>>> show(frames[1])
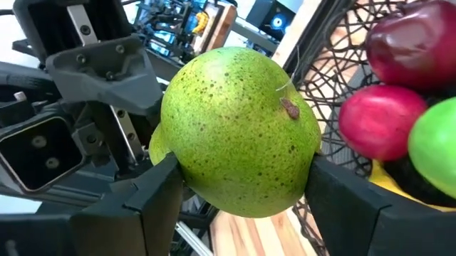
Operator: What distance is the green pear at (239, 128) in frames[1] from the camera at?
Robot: approx. 3.4 inches
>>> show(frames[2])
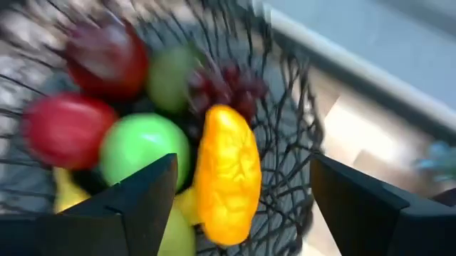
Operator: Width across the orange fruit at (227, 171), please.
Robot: approx. 2.1 inches
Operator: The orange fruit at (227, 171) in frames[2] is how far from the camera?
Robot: approx. 7.0 inches
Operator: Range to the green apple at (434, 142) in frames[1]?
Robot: approx. 6.7 inches
